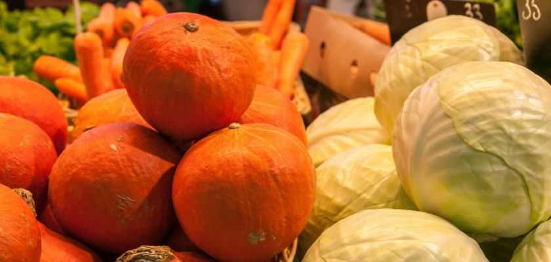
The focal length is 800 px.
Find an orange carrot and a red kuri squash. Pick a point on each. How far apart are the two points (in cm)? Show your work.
Orange carrot: at (90, 63), depth ≈ 136.1 cm
Red kuri squash: at (115, 187), depth ≈ 88.5 cm
Offset across the image ≈ 22.4 cm
Depth offset = 136.1 - 88.5 = 47.6 cm
Straight-line distance = sqrt(offset across the image^2 + depth offset^2) = sqrt(22.4^2 + 47.6^2) = 52.6 cm
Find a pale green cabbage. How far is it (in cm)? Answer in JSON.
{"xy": [435, 57], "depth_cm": 101.8}
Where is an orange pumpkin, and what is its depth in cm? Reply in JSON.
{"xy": [188, 75], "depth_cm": 88.7}
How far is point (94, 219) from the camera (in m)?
0.888
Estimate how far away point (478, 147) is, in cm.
85.6
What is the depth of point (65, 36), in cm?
179.6
